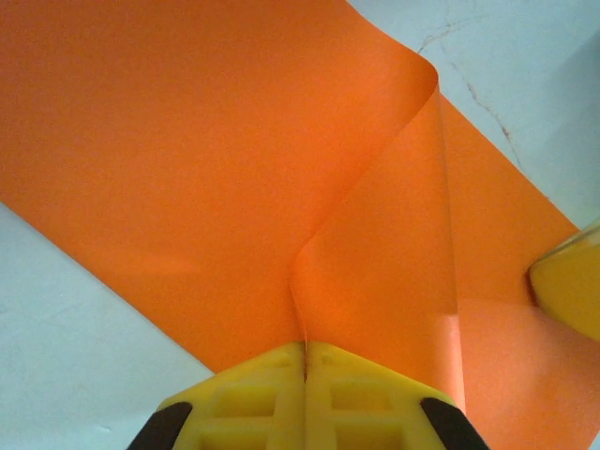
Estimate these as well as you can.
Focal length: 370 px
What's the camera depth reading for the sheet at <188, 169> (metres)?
0.093
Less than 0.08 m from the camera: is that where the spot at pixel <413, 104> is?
no
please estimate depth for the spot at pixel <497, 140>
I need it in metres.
0.108
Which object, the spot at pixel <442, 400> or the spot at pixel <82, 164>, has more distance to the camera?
spot at pixel <82, 164>
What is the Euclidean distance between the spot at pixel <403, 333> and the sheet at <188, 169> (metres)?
0.070
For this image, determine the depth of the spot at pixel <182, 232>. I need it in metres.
0.092
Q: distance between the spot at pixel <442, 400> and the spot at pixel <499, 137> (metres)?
0.080
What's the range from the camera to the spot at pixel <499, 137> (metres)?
0.108
